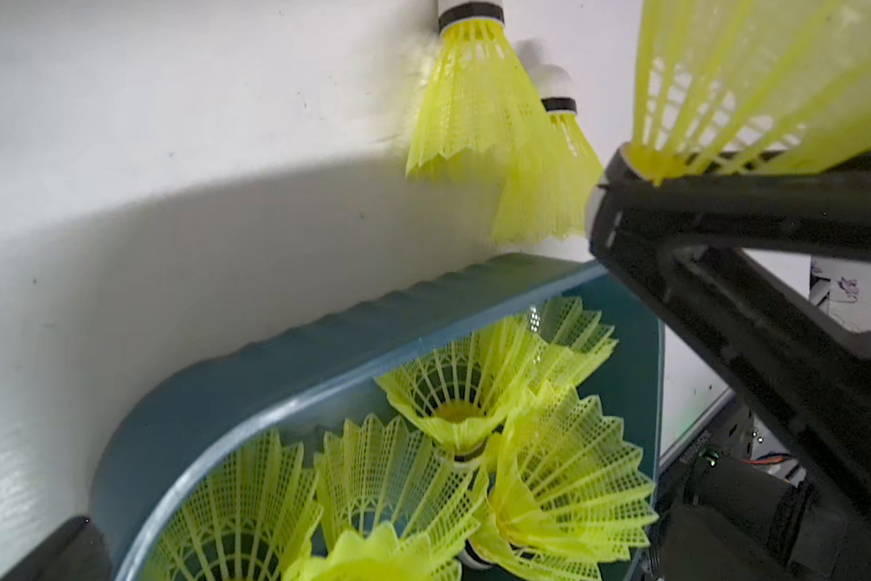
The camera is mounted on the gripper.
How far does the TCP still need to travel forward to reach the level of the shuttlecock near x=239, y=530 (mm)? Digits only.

72

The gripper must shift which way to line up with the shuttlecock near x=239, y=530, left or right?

left

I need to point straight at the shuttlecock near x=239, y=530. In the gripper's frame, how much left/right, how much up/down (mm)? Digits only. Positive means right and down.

(-54, 97)

